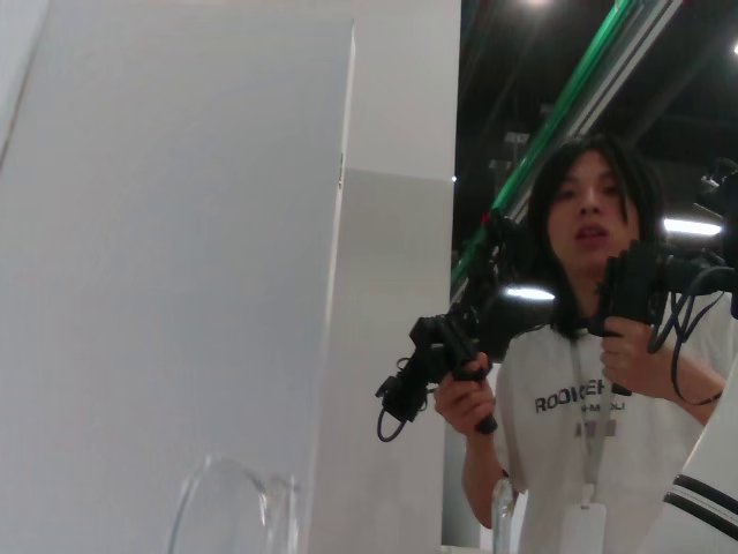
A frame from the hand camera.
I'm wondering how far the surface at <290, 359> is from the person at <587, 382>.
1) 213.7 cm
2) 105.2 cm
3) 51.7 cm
3
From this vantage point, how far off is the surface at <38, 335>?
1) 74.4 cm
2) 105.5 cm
1
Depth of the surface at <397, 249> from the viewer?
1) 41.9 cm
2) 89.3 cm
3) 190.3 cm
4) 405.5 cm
3
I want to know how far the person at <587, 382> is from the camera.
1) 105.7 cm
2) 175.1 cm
1
